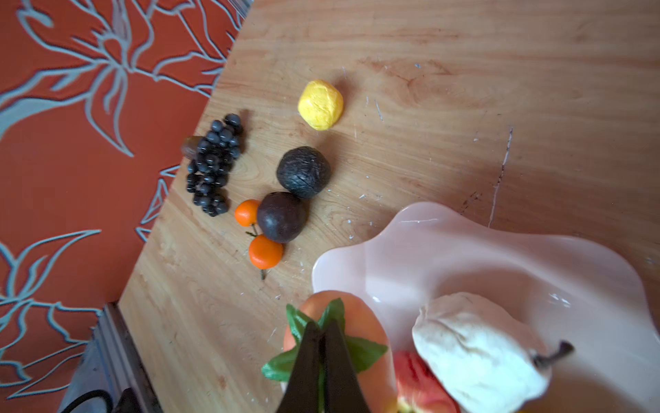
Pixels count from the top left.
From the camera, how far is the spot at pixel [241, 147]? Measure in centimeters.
41.5
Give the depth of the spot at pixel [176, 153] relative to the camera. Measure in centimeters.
55.1
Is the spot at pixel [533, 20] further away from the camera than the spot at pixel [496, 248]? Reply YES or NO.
YES.
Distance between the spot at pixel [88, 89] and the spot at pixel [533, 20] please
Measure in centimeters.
65.0
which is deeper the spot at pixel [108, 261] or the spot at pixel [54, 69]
spot at pixel [108, 261]
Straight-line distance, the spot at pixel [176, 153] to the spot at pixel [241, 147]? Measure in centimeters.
24.4
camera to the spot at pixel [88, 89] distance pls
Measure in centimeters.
41.0
